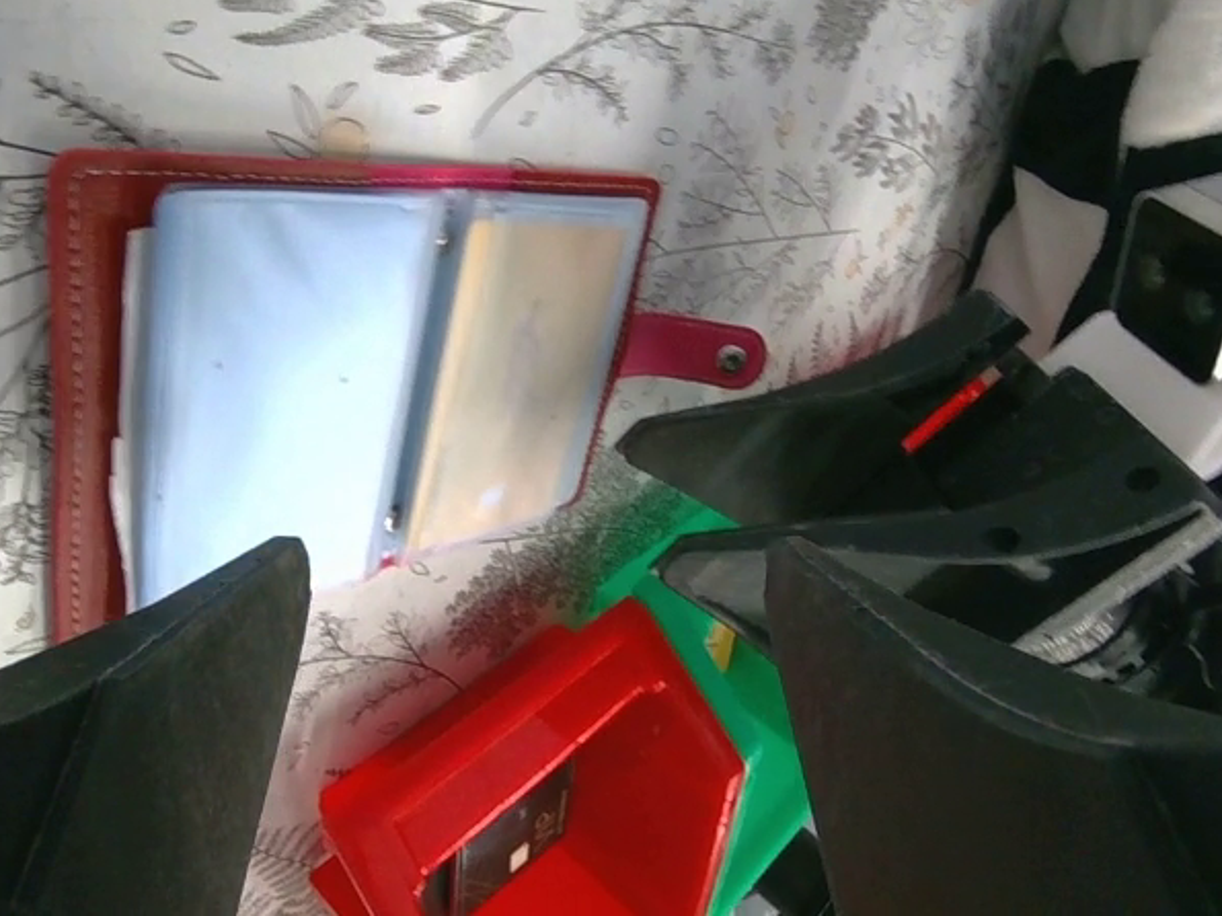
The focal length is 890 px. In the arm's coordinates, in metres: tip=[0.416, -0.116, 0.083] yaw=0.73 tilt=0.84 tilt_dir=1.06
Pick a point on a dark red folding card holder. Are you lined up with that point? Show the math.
Dark red folding card holder: pixel (103, 181)
Spot straight below the gripper: (335, 407)
Gap right in the picture ≈ -0.030 m
Gap up in the picture ≈ 0.055 m
Picture right, in the arm's axes = (cos(yaw), sin(yaw)) = (cos(0.73), sin(0.73)) = (0.745, 0.667)
Picture up, in the arm's axes = (-sin(yaw), cos(yaw)) = (-0.667, 0.745)
Move = gap right · picture right + gap up · picture up = -0.030 · (0.745, 0.667) + 0.055 · (-0.667, 0.745) = (-0.059, 0.021) m
Target = tip + move = (0.416, -0.116) + (-0.059, 0.021) = (0.357, -0.095) m
Distance to move = √((-0.059)² + 0.021²) = 0.063 m
Lined up (within 0.02 m)? 0.063 ≥ 0.02, so no
